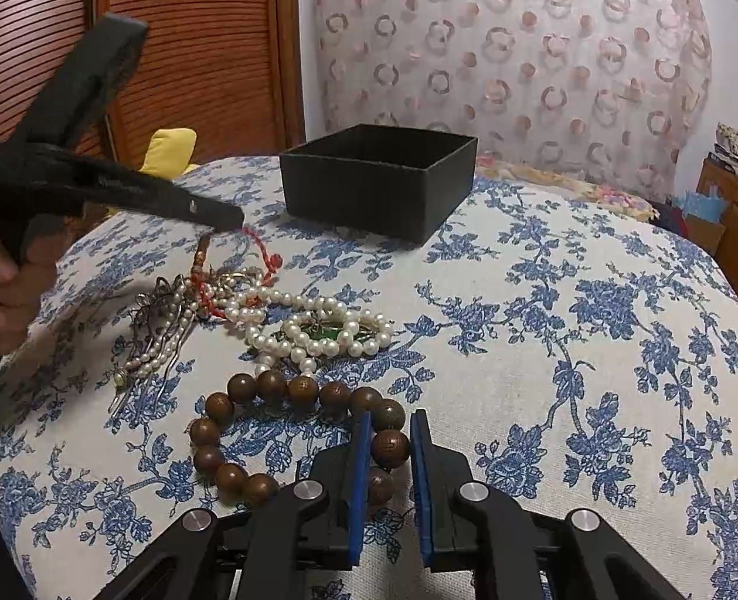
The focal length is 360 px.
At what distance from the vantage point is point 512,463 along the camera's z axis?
0.125 metres

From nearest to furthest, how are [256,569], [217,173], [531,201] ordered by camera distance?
[256,569]
[531,201]
[217,173]

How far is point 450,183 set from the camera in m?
0.268

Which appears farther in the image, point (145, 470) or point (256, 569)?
point (145, 470)

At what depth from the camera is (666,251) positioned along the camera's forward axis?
0.259 meters

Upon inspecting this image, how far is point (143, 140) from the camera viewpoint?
0.771 m

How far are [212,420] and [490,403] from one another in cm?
12.2

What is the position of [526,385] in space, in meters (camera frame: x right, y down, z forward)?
(0.074, 0.040, 0.156)

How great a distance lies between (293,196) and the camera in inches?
11.47

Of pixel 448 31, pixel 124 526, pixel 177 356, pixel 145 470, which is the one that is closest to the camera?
pixel 124 526

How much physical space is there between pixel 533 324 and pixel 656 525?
126mm

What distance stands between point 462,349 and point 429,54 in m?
2.115

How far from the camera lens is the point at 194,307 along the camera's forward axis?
200 millimetres

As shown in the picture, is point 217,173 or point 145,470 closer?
point 145,470

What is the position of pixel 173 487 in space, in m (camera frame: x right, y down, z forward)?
(-0.084, 0.076, 0.121)

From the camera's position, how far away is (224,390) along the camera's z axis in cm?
16.2

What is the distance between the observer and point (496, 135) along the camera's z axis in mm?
1840

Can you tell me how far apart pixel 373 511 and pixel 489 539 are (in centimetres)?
6.8

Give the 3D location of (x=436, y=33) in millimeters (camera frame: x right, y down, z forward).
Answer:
(346, -1518, 1603)

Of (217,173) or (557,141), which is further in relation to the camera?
(557,141)

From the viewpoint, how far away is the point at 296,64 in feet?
6.125

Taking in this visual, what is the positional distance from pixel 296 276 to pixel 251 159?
0.334 metres

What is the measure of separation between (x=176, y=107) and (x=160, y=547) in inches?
44.27
